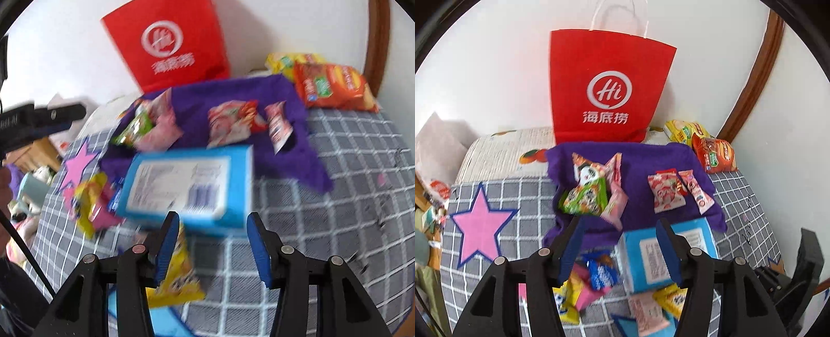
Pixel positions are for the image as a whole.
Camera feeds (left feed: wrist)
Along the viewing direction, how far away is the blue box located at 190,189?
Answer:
17.4 cm
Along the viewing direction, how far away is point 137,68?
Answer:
34.0 cm
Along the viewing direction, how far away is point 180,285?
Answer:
14.0 cm
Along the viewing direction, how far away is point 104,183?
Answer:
26.4 cm
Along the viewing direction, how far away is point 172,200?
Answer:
17.2 cm
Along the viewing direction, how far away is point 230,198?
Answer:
15.8 cm
